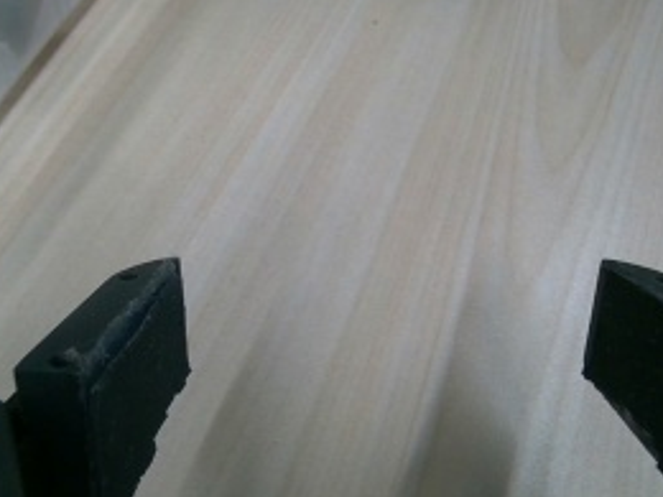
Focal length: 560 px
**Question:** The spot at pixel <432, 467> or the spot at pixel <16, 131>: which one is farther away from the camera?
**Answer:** The spot at pixel <16, 131>, I'd say.

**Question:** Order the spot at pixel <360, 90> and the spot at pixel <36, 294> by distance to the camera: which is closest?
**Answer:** It looks like the spot at pixel <36, 294> is nearer.

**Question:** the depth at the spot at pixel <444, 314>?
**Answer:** I'd estimate 13.5 centimetres.

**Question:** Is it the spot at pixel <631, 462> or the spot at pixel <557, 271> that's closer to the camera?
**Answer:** The spot at pixel <631, 462>, it seems.

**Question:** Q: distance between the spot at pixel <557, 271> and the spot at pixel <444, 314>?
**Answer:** 3.3 centimetres or so.

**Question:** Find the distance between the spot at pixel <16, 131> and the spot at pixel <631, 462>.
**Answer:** Roughly 17.4 centimetres.

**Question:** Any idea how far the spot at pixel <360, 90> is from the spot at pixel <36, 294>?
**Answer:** It's about 10.3 centimetres.

